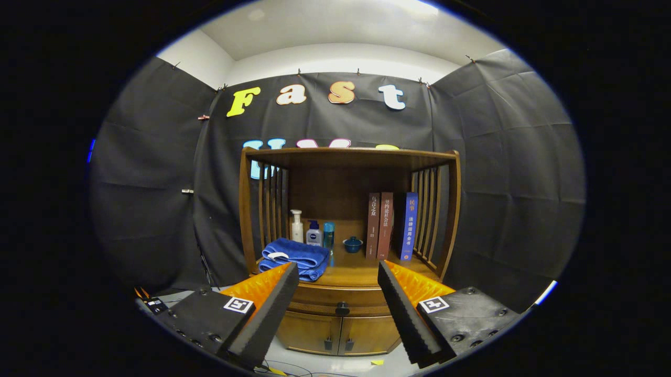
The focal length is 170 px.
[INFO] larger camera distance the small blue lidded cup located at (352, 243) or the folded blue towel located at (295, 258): the small blue lidded cup
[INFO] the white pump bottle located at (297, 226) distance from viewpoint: 59.8 cm
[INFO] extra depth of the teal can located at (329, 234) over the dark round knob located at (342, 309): 23.5 cm
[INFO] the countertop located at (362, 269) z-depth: 47.7 cm
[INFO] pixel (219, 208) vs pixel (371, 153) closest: pixel (371, 153)
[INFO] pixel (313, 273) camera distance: 39.9 cm
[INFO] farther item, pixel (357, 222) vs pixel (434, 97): pixel (434, 97)
